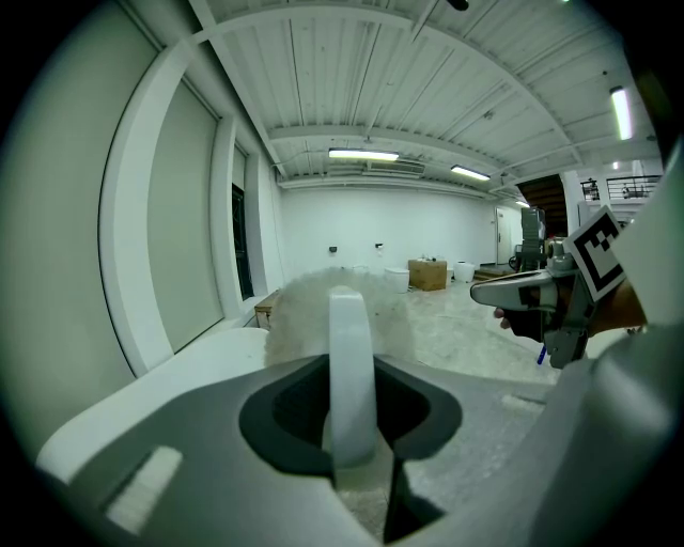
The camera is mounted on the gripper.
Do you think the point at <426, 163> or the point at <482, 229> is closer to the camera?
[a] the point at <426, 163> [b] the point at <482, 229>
[a]

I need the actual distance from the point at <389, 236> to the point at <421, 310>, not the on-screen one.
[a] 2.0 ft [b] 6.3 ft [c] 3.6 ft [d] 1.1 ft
[b]

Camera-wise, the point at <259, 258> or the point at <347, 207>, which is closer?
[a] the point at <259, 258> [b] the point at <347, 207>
[a]

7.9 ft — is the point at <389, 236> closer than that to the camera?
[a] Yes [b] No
[b]

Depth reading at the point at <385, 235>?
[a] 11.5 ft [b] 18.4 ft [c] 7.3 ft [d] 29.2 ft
[a]

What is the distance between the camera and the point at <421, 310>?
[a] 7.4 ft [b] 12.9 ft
[a]

